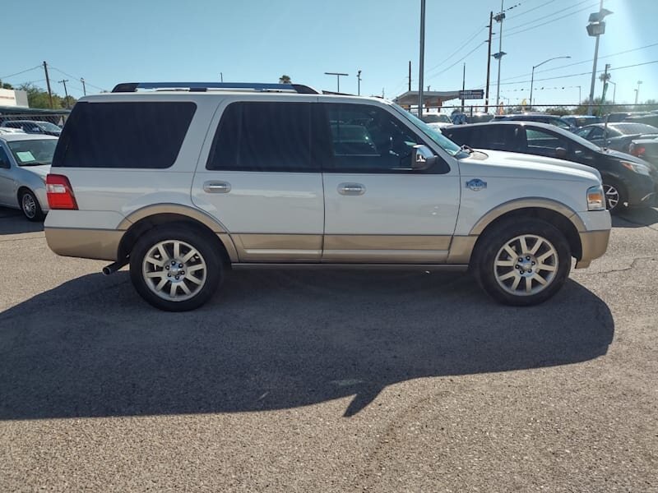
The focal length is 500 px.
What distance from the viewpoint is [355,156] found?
15.1 feet

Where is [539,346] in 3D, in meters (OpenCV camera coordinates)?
(1.67, 0.79, 3.97)

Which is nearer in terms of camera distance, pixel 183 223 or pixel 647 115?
pixel 183 223

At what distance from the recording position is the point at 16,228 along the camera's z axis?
29.5 feet

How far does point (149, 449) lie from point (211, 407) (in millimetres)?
496

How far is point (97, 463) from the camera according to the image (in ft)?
8.69

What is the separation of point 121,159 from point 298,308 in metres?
2.13

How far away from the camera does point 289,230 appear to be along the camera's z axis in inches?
181

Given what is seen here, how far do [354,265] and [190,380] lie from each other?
1.88 metres

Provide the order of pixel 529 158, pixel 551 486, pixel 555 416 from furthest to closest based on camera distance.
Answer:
pixel 529 158 > pixel 555 416 > pixel 551 486

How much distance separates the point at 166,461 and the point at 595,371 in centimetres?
291

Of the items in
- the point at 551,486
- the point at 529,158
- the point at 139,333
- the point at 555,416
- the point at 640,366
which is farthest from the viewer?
the point at 529,158

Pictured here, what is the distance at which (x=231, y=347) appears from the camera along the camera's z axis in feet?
13.1

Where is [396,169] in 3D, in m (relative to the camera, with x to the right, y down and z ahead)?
(0.61, -0.70, 4.53)

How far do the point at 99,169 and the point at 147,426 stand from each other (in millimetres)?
2540

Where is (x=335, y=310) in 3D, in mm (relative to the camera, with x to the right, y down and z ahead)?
(59, 609, 4777)

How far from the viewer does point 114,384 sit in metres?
3.47

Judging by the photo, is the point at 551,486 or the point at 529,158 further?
the point at 529,158

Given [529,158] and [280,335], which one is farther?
[529,158]

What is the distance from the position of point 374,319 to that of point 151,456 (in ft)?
7.69

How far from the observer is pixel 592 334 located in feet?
13.7

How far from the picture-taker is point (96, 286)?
557 cm

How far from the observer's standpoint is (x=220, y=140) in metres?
4.56
